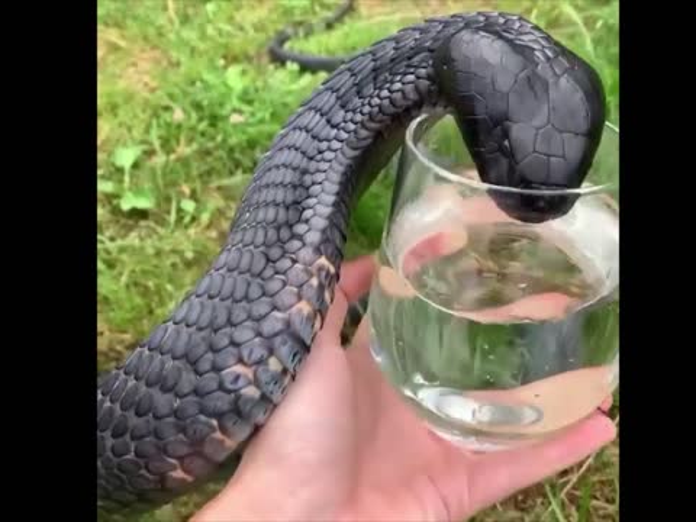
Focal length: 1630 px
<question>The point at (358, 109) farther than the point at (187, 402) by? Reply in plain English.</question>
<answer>Just about 83 millimetres.</answer>
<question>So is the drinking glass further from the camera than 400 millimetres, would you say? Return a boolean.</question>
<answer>True</answer>
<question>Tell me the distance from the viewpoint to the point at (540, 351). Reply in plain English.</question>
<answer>Somewhere near 528 millimetres.</answer>
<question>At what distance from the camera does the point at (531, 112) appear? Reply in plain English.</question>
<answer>I'd say 536 millimetres.</answer>
